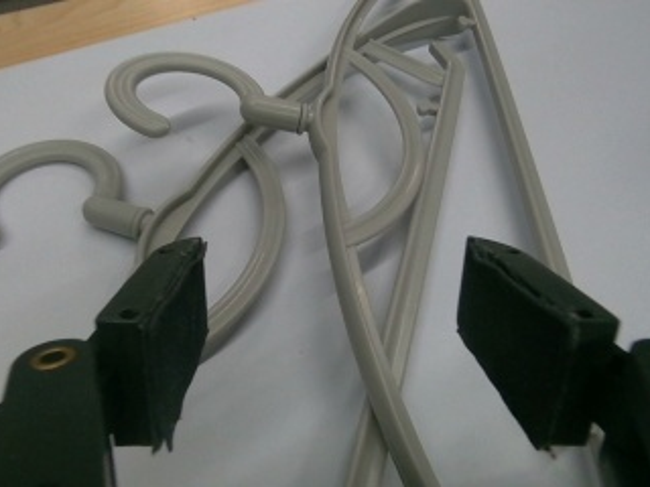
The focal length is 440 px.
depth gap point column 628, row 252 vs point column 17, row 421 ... 15.2cm
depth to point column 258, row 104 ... 18.0cm
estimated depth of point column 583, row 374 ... 7.4cm
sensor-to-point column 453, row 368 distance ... 16.0cm
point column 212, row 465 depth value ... 13.1cm
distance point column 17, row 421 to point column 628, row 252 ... 22.9cm
